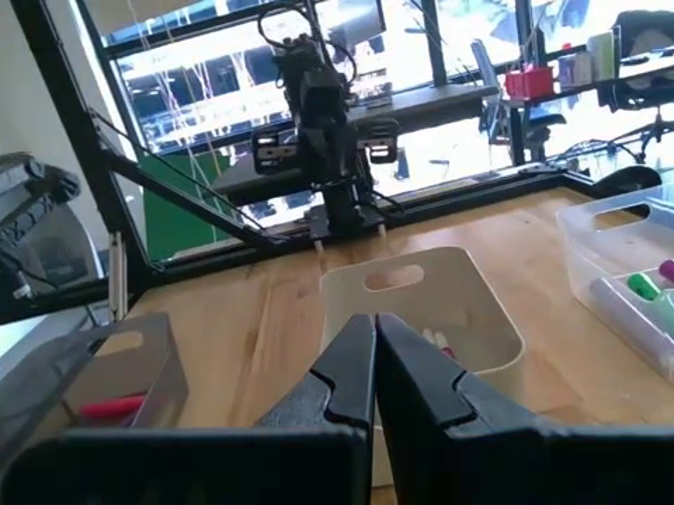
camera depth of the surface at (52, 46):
63.4 cm
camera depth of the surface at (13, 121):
293.4 cm
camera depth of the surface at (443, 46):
162.6 cm
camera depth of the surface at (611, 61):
260.6 cm
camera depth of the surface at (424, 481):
6.7 cm
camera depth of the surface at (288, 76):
58.0 cm
